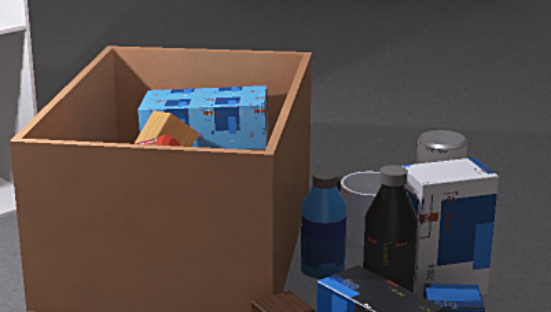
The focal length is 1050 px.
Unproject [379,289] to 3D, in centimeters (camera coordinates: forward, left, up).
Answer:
(115.5, -11.3, -14.5)

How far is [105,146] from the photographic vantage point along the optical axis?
1152 millimetres

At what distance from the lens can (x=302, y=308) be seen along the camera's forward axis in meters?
1.159

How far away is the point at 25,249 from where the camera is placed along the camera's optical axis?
121.5 cm

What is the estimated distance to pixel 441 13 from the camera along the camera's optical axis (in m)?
2.614

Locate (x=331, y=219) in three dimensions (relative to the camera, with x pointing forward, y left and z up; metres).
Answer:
(1.303, -0.069, -0.078)

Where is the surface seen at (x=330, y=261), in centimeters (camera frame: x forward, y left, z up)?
(132.4, -6.9, -13.3)

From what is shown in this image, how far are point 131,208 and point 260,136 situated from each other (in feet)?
0.953

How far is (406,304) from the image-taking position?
1125 mm

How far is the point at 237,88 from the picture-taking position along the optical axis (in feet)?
4.870

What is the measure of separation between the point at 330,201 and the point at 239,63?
0.303 meters

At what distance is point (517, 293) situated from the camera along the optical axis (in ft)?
4.279

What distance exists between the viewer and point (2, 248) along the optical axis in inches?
55.25

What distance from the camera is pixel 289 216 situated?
1.321 m
